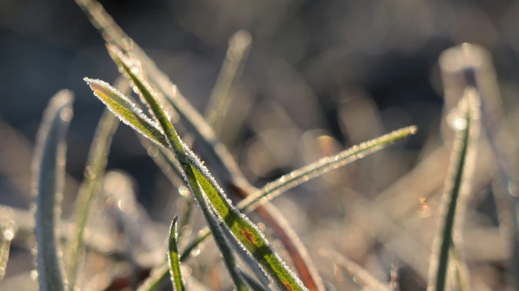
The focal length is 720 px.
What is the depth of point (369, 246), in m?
0.166
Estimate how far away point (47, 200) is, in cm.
10.9
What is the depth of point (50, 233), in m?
0.106
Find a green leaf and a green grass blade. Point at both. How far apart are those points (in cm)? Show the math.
Green leaf: pixel (308, 175), depth ≈ 10.6 cm
Green grass blade: pixel (181, 107), depth ≈ 12.3 cm
Offset in the image plane ≈ 2.3 cm
Depth offset = 12.3 - 10.6 = 1.7 cm
Total distance = √(offset in the image plane² + depth offset²) = √(2.3² + 1.7²) = 2.9 cm
